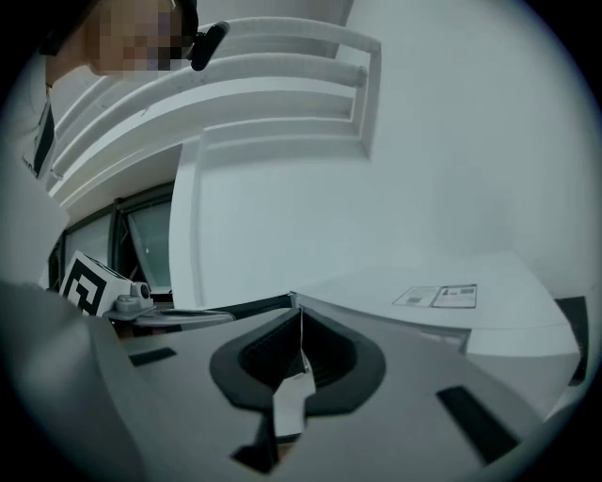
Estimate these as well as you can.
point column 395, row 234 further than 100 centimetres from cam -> no
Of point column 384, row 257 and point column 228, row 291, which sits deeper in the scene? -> Point column 384, row 257 is further.
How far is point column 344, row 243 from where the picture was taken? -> It's about 62.4 centimetres away.
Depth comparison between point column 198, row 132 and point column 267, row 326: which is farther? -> Farther: point column 198, row 132
